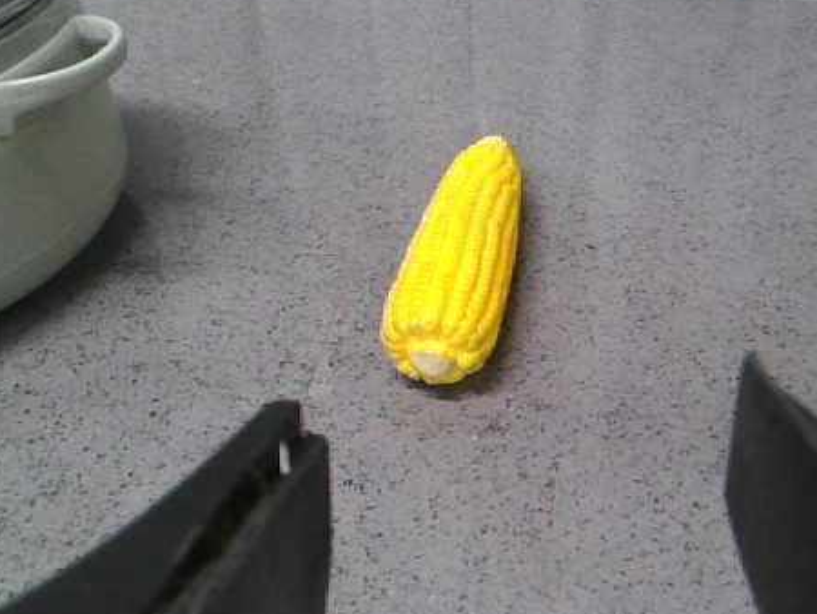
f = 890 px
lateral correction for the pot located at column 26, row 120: Left.
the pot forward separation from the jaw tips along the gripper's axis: 0.272 m.
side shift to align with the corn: 0.029 m to the left.
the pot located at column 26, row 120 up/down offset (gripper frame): 0.027 m down.
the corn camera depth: 0.383 m.
